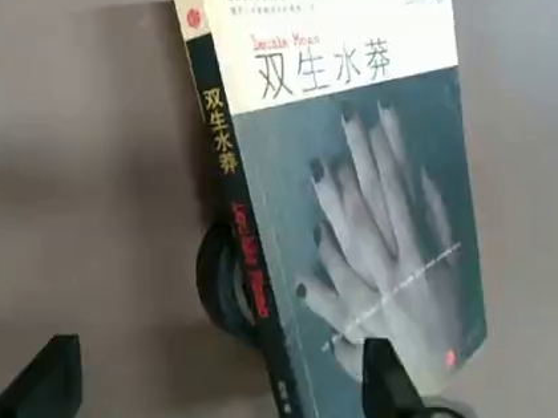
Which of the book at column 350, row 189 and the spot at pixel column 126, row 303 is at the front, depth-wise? The spot at pixel column 126, row 303.
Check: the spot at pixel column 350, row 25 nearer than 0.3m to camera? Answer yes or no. Yes.
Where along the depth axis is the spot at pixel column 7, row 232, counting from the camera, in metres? Roughly 0.16m.
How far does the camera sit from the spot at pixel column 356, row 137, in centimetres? Roughly 22cm.
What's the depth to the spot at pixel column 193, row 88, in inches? Roughly 8in.
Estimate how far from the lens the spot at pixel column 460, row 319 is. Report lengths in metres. Roughly 0.29m.
